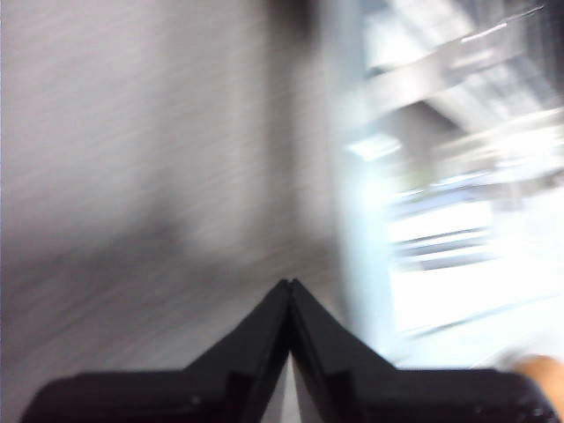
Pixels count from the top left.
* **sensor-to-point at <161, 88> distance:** 14.4 cm
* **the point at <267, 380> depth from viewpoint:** 8.6 cm
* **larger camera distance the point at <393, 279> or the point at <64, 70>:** the point at <393, 279>
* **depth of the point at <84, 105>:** 12.3 cm
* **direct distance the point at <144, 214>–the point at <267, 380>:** 7.2 cm
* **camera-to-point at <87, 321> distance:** 11.4 cm
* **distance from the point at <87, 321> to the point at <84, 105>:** 6.4 cm
